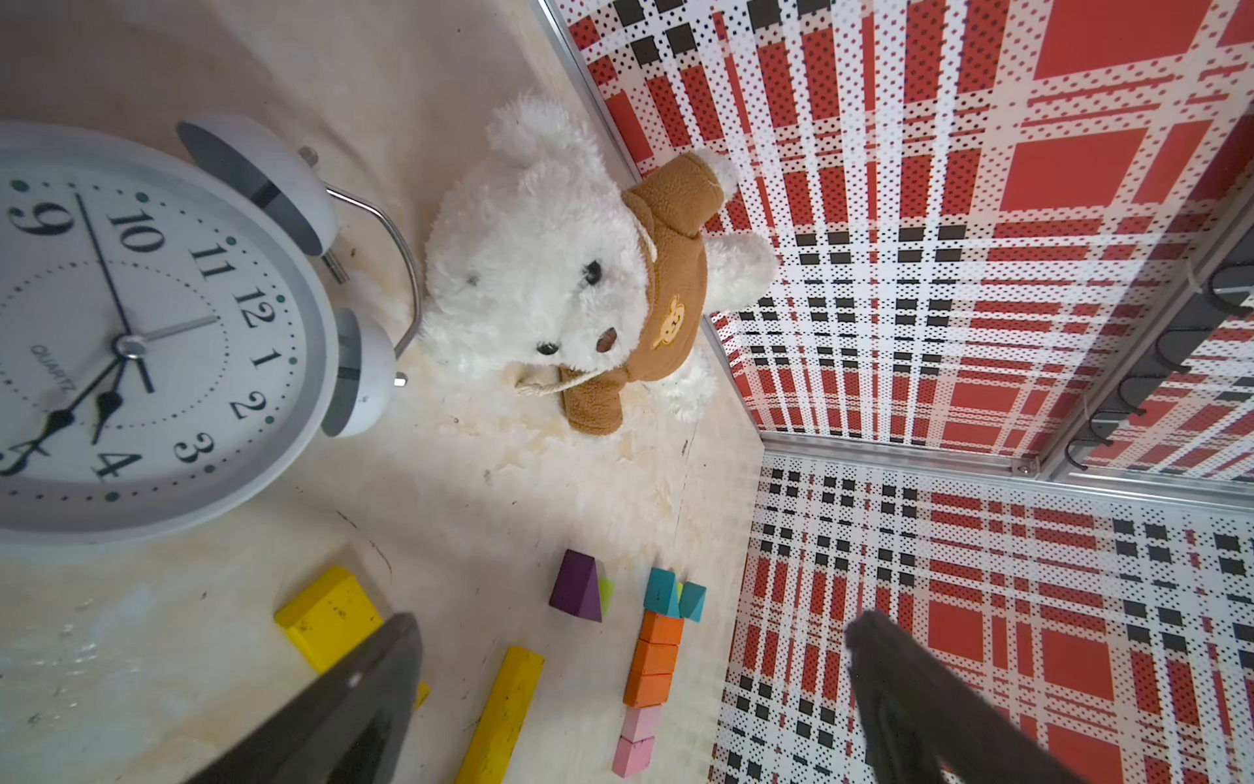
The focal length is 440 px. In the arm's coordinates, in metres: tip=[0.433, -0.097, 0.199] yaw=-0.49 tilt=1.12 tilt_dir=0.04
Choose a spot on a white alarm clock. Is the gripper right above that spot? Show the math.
White alarm clock: pixel (167, 322)
Spot straight below the gripper: (258, 519)
Gap right in the picture ≈ -0.038 m
Gap up in the picture ≈ 0.069 m
Picture right, in the arm's axes = (cos(yaw), sin(yaw)) = (cos(-0.49), sin(-0.49)) = (0.882, -0.471)
Picture up, in the arm's axes = (-sin(yaw), cos(yaw)) = (0.471, 0.882)
Move = gap right × picture right + gap up × picture up = -0.038 × (0.882, -0.471) + 0.069 × (0.471, 0.882) = (-0.001, 0.079) m
New position = tip + move = (0.433, -0.097) + (-0.001, 0.079) = (0.432, -0.018) m
Length of the move = √((-0.001)² + 0.079²) = 0.079 m
Lined up (within 0.02 m)? 0.079 ≥ 0.02, so no
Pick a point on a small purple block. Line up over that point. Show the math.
Small purple block: pixel (577, 589)
Spot straight below the gripper: (258, 519)
Gap right in the picture ≈ 0.196 m
Gap up in the picture ≈ -0.095 m
Picture right, in the arm's axes = (cos(yaw), sin(yaw)) = (cos(-0.49), sin(-0.49)) = (0.882, -0.471)
Picture up, in the arm's axes = (-sin(yaw), cos(yaw)) = (0.471, 0.882)
Move = gap right × picture right + gap up × picture up = 0.196 × (0.882, -0.471) + (-0.095) × (0.471, 0.882) = (0.128, -0.176) m
New position = tip + move = (0.433, -0.097) + (0.128, -0.176) = (0.561, -0.273) m
Length of the move = √(0.128² + (-0.176)²) = 0.218 m
Lined up before the move (within 0.02 m)? 0.218 ≥ 0.02, so no
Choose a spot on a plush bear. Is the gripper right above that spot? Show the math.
Plush bear: pixel (577, 276)
Spot straight below the gripper: (258, 519)
Gap right in the picture ≈ 0.094 m
Gap up in the picture ≈ 0.104 m
Picture right, in the arm's axes = (cos(yaw), sin(yaw)) = (cos(-0.49), sin(-0.49)) = (0.882, -0.471)
Picture up, in the arm's axes = (-sin(yaw), cos(yaw)) = (0.471, 0.882)
Move = gap right × picture right + gap up × picture up = 0.094 × (0.882, -0.471) + 0.104 × (0.471, 0.882) = (0.132, 0.047) m
New position = tip + move = (0.433, -0.097) + (0.132, 0.047) = (0.565, -0.050) m
Length of the move = √(0.132² + 0.047²) = 0.140 m
Lined up (within 0.02 m)? 0.140 ≥ 0.02, so no
